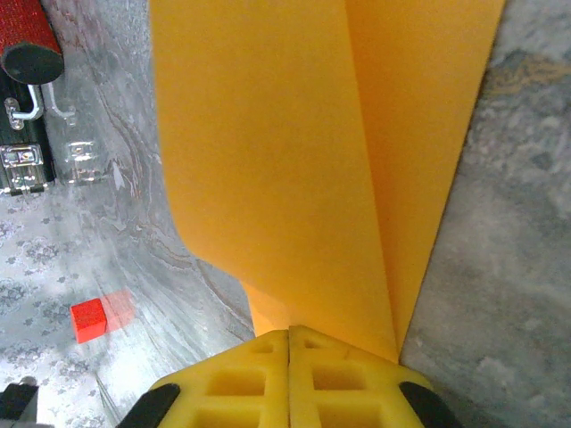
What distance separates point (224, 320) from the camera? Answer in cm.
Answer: 13.5 cm
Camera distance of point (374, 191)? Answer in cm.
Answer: 6.5 cm
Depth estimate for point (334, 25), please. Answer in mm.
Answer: 64 mm
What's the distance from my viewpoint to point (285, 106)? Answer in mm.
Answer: 79 mm
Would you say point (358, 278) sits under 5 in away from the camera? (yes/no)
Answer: Yes
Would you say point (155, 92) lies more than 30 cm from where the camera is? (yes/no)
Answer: No
